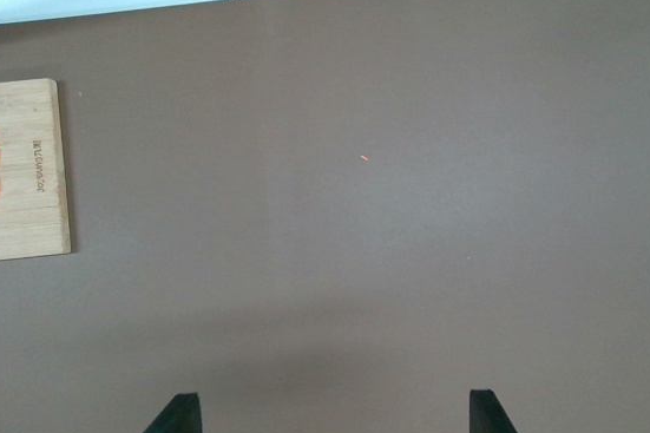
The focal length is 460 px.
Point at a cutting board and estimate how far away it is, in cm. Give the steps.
Pixel: (26, 196)
Opposite edges: (14, 81), (28, 256)
Apparent size = sqrt((28 - 14)**2 + (256 - 81)**2) = 176 px
Actual size ~ 23.7 cm
Distance from the camera = focal length * actual size / apparent size = 460 * 23.7 / 176 = 61.9 cm
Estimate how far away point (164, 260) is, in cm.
61.8
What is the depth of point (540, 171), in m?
0.616
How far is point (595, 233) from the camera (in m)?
0.613
